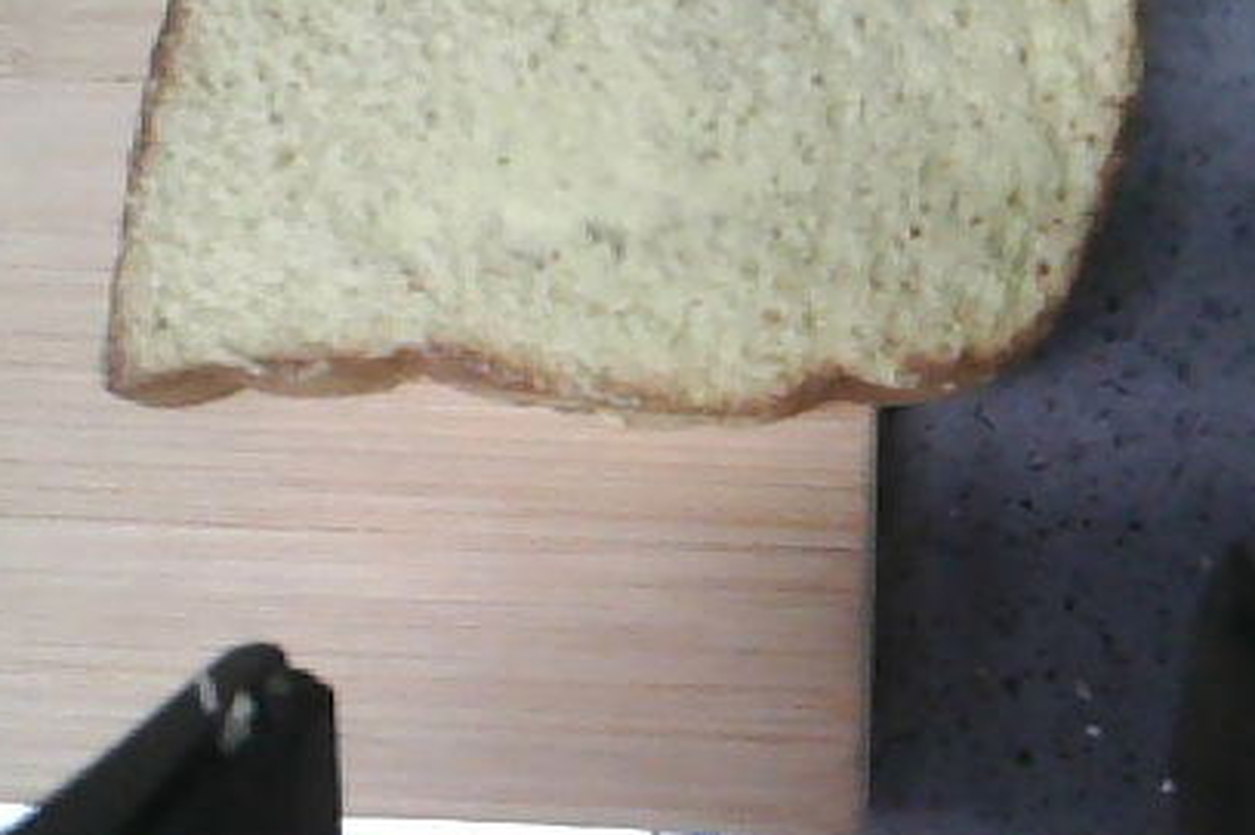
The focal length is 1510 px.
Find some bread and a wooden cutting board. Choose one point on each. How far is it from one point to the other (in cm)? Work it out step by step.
Bread: at (649, 41), depth: about 21.8 cm
Wooden cutting board: at (565, 617), depth: about 22.3 cm
Difference in the image plane: about 8.5 cm
Depth difference = 22.3 - 21.8 = 0.5 cm
Distance = sqrt(difference in the image plane^2 + depth difference^2) = sqrt(8.5^2 + 0.5^2) = 8.5 cm
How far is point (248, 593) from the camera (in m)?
0.226
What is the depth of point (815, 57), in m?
0.215
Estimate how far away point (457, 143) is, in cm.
21.8
